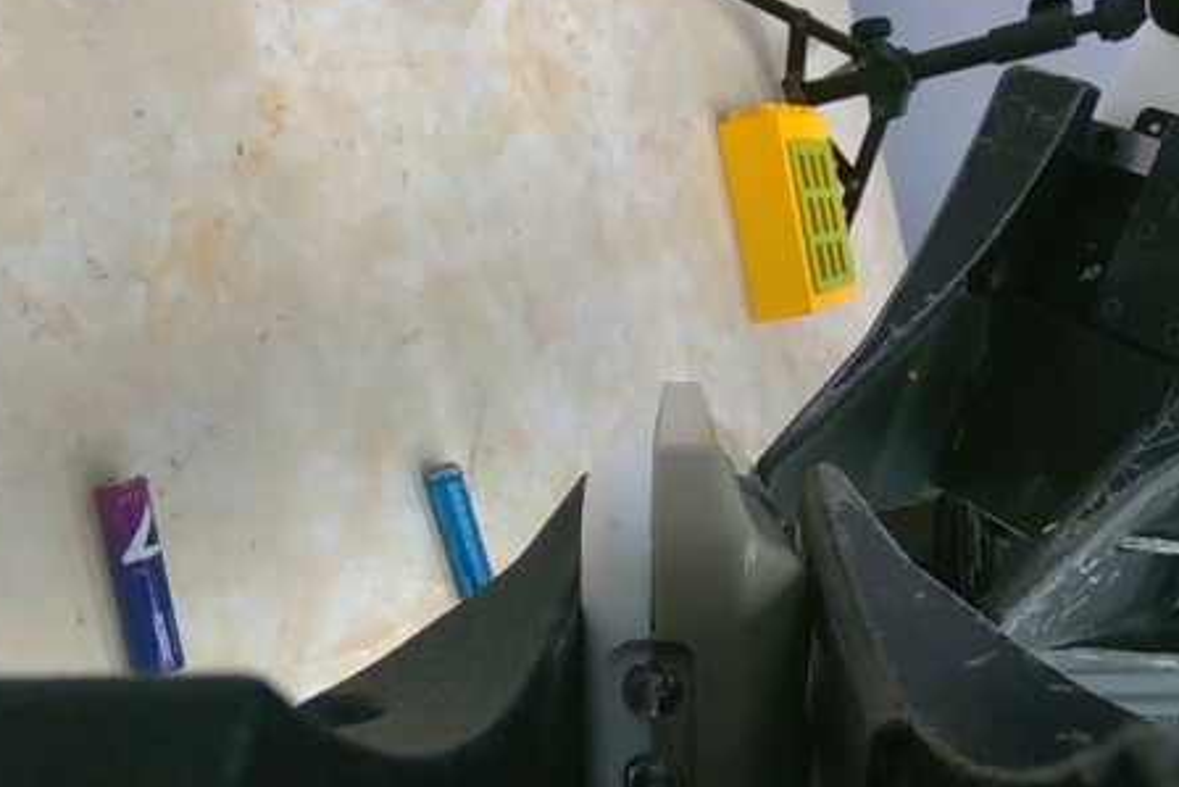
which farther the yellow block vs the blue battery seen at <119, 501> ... yellow block
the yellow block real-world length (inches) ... 3.9
